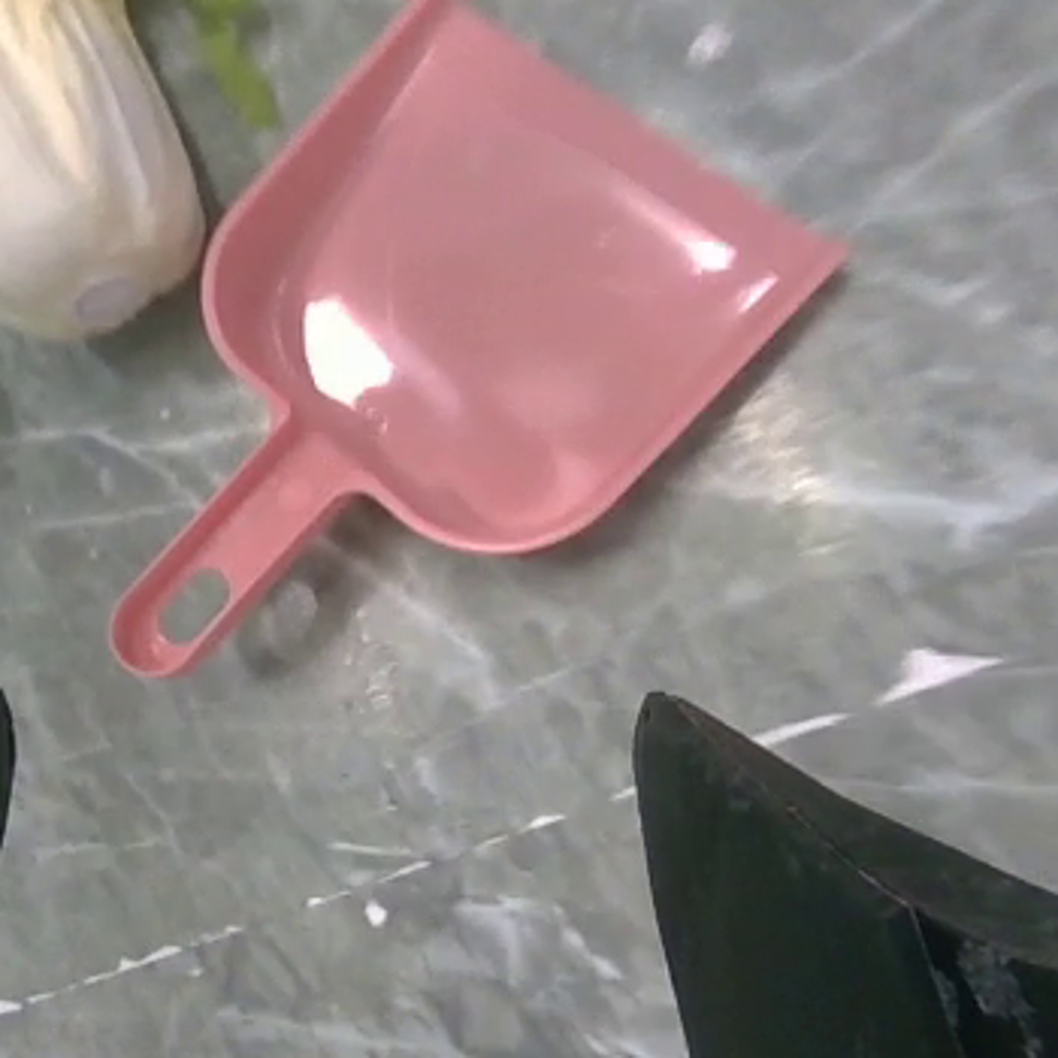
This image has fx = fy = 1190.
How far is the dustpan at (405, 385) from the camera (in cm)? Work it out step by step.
Actual size ~ 20.2 cm
Edge pixels: (156, 674), (637, 119)
Size in pixels = sqrt((637 - 156)**2 + (674 - 119)**2) = 734 px
Distance = focal length * actual size / size in pixels = 1190 * 20.2 / 734 = 32.7 cm
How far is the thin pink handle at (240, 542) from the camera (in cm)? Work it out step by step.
Actual size ~ 8.1 cm
Edge pixels: (127, 668), (328, 446)
Size in pixels = sqrt((328 - 127)**2 + (668 - 446)**2) = 299 px
Distance = focal length * actual size / size in pixels = 1190 * 8.1 / 299 = 32.2 cm
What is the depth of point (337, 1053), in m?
0.341
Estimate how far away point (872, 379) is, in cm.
30.2
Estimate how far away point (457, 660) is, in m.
0.336
